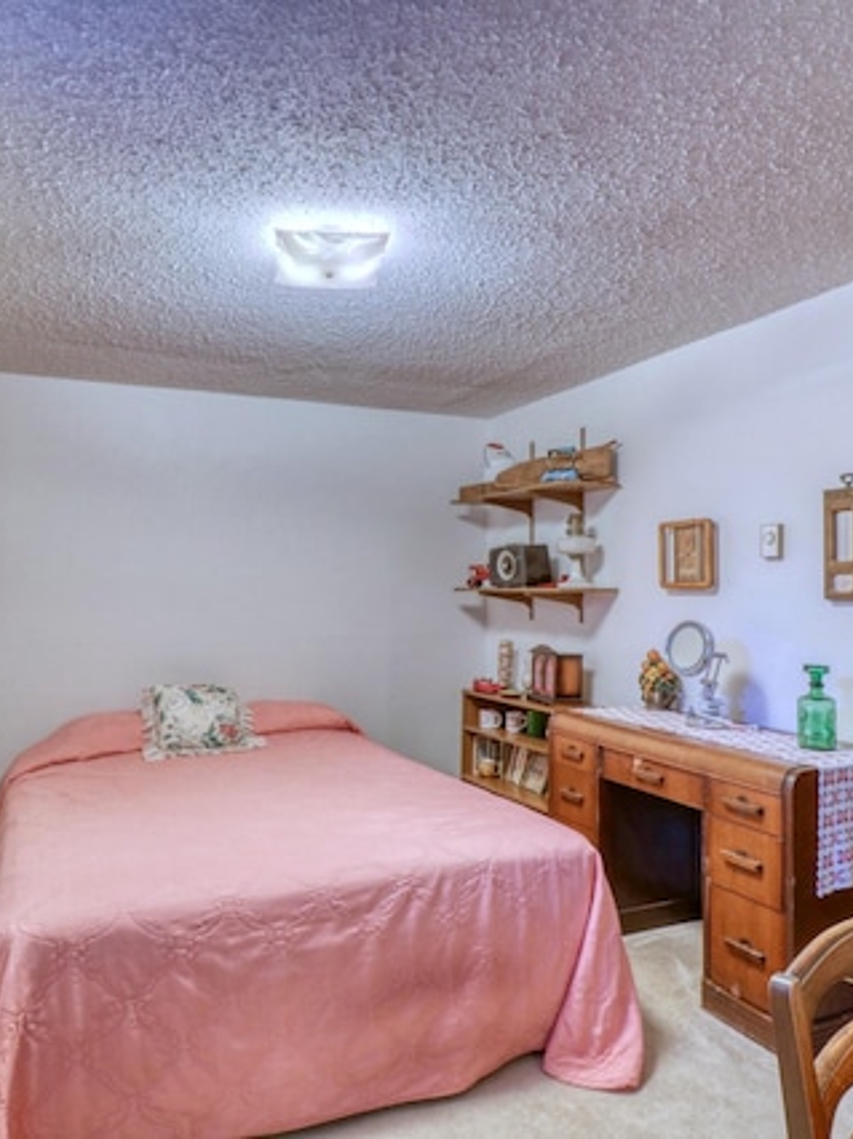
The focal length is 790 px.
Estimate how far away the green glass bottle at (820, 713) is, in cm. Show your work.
Edge pixels: (817, 664), (817, 751)
Actual size ≈ 26.9 cm
Size in the image = 751 - 664 = 87 px
Depth = focal length · actual size / size in the image = 790 · 26.9 / 87 = 244.3 cm
